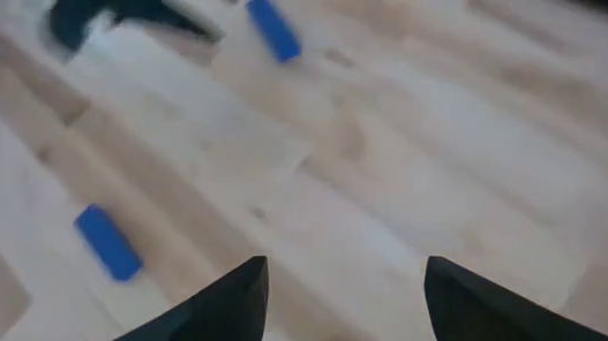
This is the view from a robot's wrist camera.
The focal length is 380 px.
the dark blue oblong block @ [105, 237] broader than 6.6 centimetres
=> No
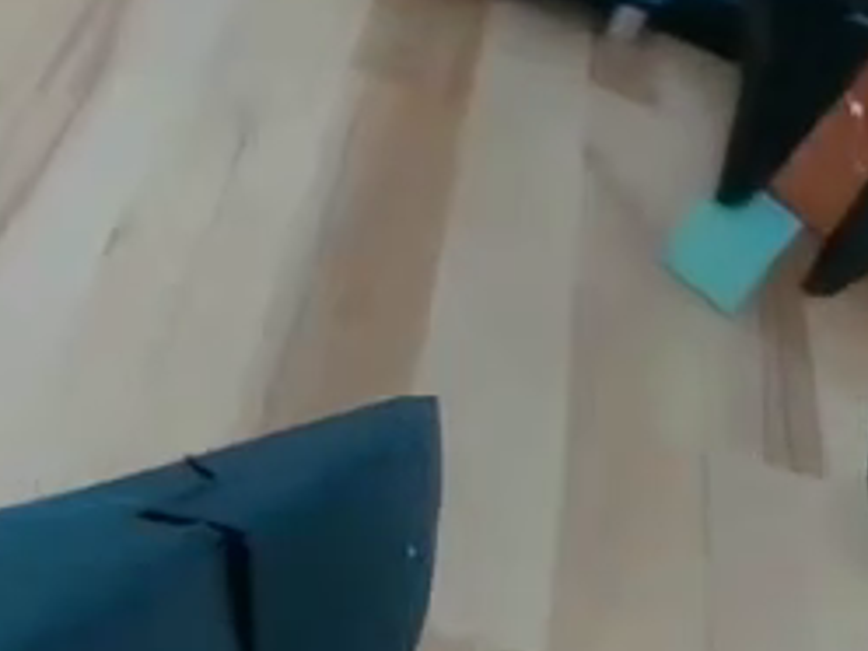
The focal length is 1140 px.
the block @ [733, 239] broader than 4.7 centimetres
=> No
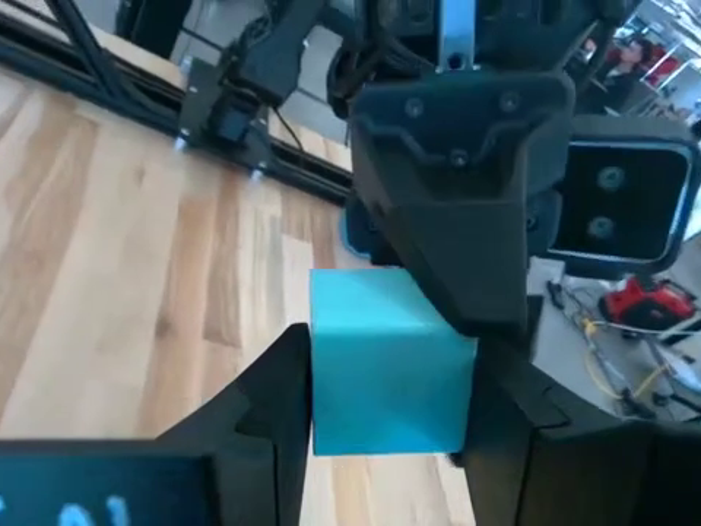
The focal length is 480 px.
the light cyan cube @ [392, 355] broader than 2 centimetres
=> Yes
